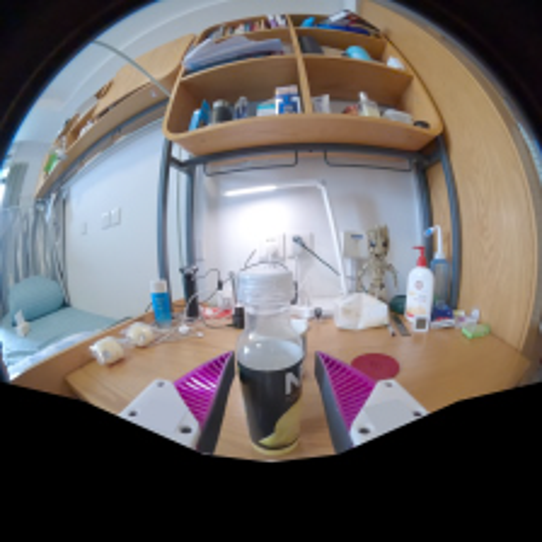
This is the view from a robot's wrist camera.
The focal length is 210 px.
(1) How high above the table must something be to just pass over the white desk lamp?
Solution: approx. 16 inches
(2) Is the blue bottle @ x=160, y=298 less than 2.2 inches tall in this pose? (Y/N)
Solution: N
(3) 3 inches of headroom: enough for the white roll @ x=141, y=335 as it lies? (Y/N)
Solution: Y
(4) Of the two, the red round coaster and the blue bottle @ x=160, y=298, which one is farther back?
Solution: the blue bottle
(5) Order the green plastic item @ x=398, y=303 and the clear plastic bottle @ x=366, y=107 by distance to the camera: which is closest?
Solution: the clear plastic bottle
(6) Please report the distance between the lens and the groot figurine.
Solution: approx. 20 inches
